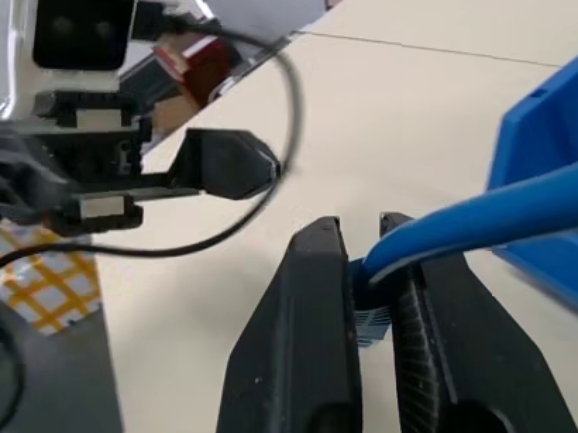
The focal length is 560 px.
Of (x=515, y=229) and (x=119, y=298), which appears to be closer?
(x=515, y=229)

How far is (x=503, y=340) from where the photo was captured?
0.215ft

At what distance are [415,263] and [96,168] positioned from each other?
189mm

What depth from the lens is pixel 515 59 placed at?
16.08 inches

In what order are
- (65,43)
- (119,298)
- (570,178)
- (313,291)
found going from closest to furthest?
(570,178) < (313,291) < (65,43) < (119,298)

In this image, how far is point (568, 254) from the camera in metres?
0.210

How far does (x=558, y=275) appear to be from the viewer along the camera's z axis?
0.706 feet

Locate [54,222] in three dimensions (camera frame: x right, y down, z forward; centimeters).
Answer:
(-9.3, 0.2, 22.4)

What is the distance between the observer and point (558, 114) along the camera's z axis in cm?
22.9

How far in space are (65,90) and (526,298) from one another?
0.732ft

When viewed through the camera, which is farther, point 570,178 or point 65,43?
point 65,43

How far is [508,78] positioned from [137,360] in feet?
1.078

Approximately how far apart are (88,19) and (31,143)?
0.188 ft

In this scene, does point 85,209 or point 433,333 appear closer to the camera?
point 433,333

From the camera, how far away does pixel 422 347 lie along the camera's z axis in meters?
0.066

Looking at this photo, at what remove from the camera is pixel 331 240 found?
0.082 metres

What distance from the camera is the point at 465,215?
6.0cm

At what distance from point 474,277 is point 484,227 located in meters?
0.017

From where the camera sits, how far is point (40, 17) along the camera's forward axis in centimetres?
21.2

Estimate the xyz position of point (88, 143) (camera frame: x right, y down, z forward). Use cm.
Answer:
(-8.1, -3.0, 22.6)

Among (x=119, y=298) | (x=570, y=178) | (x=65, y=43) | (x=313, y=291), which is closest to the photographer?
(x=570, y=178)

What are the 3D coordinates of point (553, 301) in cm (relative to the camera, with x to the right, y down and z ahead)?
(11.8, 3.8, 24.6)

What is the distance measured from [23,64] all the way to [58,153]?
39 mm
